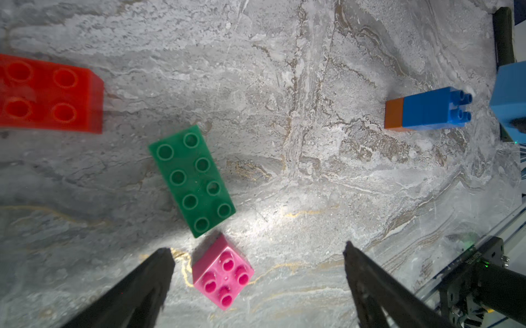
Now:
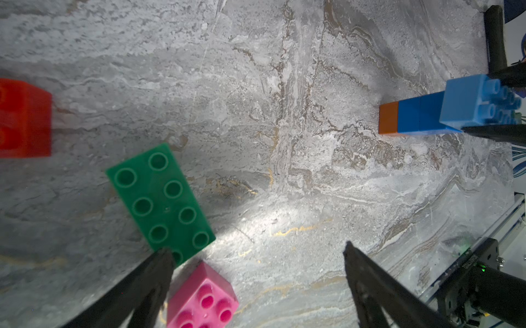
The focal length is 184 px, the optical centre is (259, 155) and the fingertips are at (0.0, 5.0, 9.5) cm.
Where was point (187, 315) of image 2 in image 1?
[211, 275]
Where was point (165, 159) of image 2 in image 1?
[196, 138]
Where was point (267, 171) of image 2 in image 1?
[280, 157]
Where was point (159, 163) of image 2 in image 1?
[192, 142]
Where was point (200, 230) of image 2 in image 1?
[223, 202]
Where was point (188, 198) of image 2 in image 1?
[214, 174]
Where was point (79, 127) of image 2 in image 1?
[124, 110]
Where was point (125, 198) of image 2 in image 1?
[163, 170]
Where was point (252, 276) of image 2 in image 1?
[264, 252]
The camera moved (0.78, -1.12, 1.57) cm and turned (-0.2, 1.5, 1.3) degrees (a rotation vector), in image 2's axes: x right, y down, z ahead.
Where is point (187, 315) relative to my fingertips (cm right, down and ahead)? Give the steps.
Match in image 1: (211, 275)
Lens distortion: small
Without the rotation = (211, 275) rotated by (0.2, -1.5, -1.3) degrees = (209, 276)
Shift in y = 276 - 315 = -39 px
Pixels from centre = 276 - 155 = 121 px
Depth = (focal length × move down - pixels from centre × move ahead) / shift = (184 × (-1.12) - 121 × 1.57) / (-39) = (-206.08 - 189.97) / (-39) = -396.05 / (-39) = 10.2 cm
Right of the camera ≈ -4.0 cm
Down from the camera ≈ 8.3 cm
From the fingertips = (right, down, depth) - fingertips = (-4.0, 8.3, 10.2) - (0.0, 5.0, 9.5) = (-4.0, 3.3, 0.7) cm
Between the fingers? no
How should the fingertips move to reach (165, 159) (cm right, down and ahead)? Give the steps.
Match in image 1: (196, 138)
Lens distortion: small
Without the rotation = (196, 138) rotated by (0.2, -1.5, -1.3) degrees = (190, 139)
Shift in x = 190 - 165 = 25 px
Pixels from centre = 190 - 259 = -69 px
Depth = (focal length × move right - pixels from centre × move ahead) / shift = (184 × 0.78 - (-69) × 1.57) / 25 = (143.52 - (-108.33)) / 25 = 251.85 / 25 = 10.1 cm
Right of the camera = (x - centre x) × depth / focal length = (165 - 259) × 10.1 / 184 = -5.2 cm
Down from the camera = (y - centre y) × depth / focal length = (159 - 155) × 10.1 / 184 = 0.2 cm
From the fingertips = (right, down, depth) - fingertips = (-5.2, 0.2, 10.1) - (0.0, 5.0, 9.5) = (-5.2, -4.8, 0.6) cm
Between the fingers? no
